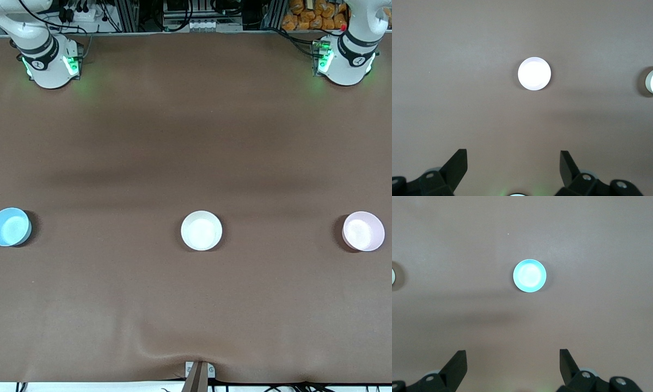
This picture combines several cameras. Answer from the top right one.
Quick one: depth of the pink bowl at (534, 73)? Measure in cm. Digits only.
61.1
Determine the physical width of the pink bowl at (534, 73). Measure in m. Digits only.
0.125
